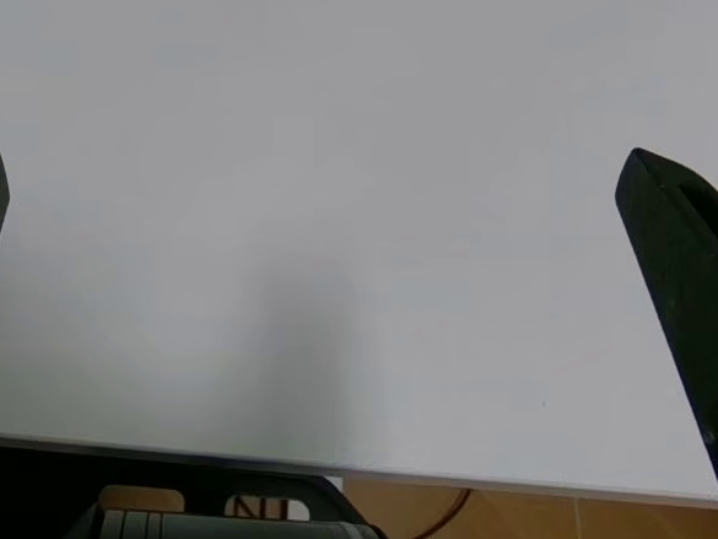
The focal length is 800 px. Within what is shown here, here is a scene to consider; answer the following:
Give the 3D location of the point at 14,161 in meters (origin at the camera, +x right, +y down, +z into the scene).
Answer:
(-0.107, -0.033, 0.233)

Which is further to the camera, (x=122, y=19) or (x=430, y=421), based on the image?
(x=122, y=19)

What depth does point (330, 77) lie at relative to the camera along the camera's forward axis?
273mm

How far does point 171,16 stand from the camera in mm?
267

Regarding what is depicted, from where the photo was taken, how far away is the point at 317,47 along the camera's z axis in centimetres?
27.7

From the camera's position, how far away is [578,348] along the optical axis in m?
0.26

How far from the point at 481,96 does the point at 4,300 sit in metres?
0.17

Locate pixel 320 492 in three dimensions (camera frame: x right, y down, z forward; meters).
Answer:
(-0.011, 0.062, 0.226)

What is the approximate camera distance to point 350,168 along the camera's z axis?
0.857 feet

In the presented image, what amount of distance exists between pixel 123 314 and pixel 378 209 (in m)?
0.09

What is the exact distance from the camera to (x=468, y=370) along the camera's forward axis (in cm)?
24.5

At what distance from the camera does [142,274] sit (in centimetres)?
23.0

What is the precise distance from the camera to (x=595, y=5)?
0.32 m

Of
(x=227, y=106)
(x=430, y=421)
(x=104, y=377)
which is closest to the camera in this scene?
(x=104, y=377)

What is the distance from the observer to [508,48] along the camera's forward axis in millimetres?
297

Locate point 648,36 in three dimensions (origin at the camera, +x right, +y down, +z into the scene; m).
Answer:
(0.109, -0.090, 0.317)

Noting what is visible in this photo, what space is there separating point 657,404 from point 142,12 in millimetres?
208

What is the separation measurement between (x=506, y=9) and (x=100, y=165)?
6.47 inches

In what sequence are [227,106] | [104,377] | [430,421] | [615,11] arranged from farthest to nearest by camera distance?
[615,11], [227,106], [430,421], [104,377]

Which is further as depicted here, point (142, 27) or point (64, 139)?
point (142, 27)

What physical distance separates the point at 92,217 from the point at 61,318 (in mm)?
33

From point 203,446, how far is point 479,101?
15.2cm
